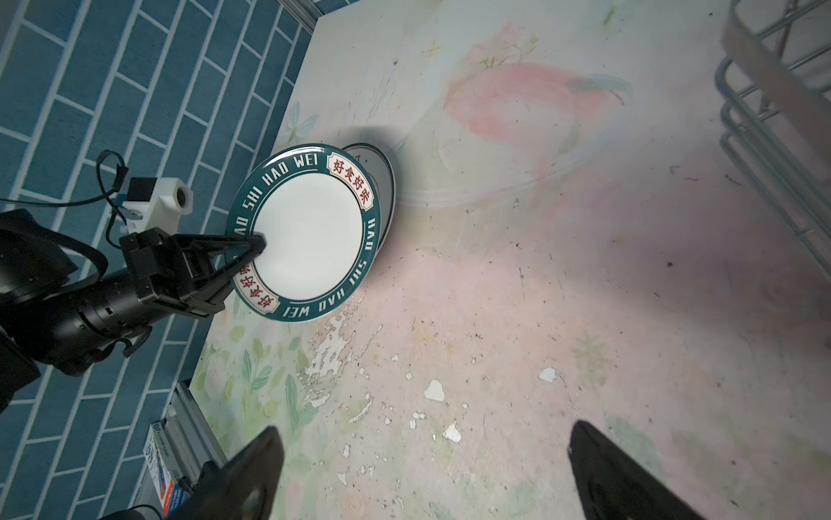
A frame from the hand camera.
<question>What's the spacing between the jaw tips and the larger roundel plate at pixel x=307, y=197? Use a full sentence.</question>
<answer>Distance from the claw tips to the larger roundel plate at pixel x=307, y=197 is estimated at 28.4 centimeters.</answer>
